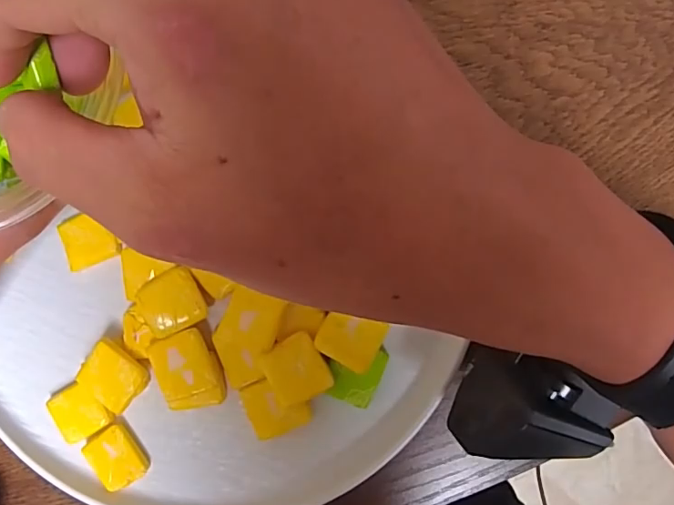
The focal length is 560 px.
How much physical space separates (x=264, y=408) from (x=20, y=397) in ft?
0.350

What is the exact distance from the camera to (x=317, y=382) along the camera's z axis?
0.200m

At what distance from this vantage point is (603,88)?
0.227 meters

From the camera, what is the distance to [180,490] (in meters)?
0.207

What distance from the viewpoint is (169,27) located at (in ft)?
0.249

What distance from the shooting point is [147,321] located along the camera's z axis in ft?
0.670

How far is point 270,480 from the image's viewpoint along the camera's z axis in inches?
8.20

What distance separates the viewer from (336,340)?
19.8cm

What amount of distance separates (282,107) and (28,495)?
0.237 metres

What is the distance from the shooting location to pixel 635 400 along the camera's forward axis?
5.70 inches

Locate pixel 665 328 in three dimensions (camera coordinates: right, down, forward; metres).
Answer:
(0.087, 0.018, 0.129)

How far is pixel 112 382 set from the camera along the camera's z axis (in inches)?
7.75

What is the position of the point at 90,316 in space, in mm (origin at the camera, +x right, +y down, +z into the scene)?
(-101, 25, 213)

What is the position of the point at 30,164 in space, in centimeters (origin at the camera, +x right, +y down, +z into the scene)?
(-6.4, -2.0, 10.5)
